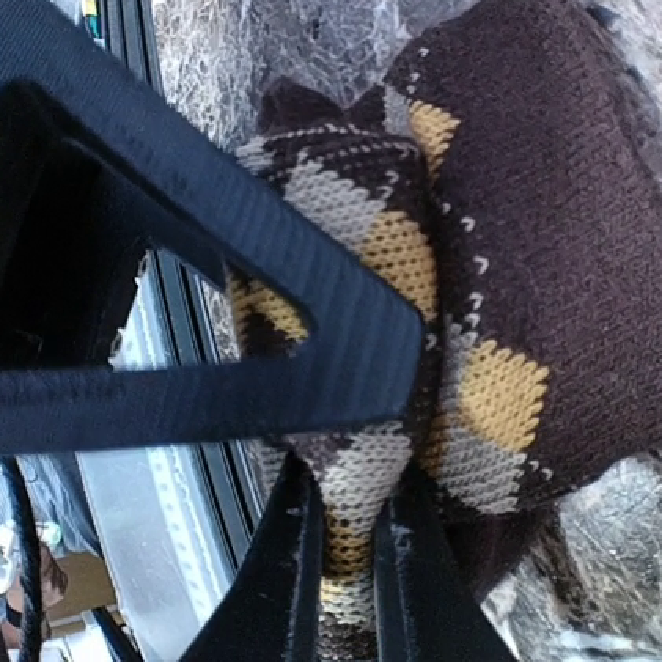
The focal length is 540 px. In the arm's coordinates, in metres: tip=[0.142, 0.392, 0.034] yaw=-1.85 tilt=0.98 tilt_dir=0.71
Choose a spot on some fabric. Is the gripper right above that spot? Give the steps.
Fabric: pixel (584, 343)
Spot straight below the gripper: (455, 436)
Error right in the image ≈ 0.028 m
Error up in the image ≈ 0.024 m
Image right, in the arm's axes = (cos(yaw), sin(yaw)) = (cos(-1.85), sin(-1.85)) = (-0.276, -0.961)
Image up, in the arm's axes = (-sin(yaw), cos(yaw)) = (0.961, -0.276)
Move = error right × image right + error up × image up = 0.028 × (-0.276, -0.961) + 0.024 × (0.961, -0.276) = (0.015, -0.034) m
Goal = tip + move = (0.142, 0.392) + (0.015, -0.034) = (0.157, 0.358) m
Distance to move = √(0.015² + (-0.034)²) = 0.037 m
Lined up (within 0.02 m)? 0.037 ≥ 0.02, so no
